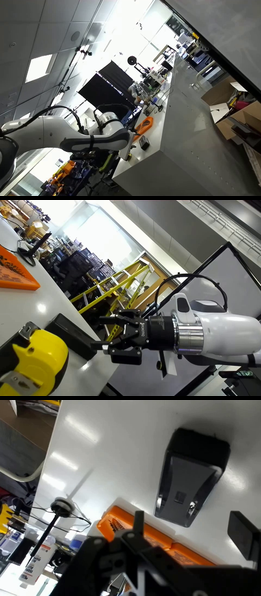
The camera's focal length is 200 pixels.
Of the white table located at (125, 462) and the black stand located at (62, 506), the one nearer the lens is the white table.
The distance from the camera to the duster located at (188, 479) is 17 centimetres.
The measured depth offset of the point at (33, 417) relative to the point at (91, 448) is 97 centimetres.
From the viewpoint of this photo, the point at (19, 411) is 117 centimetres away.
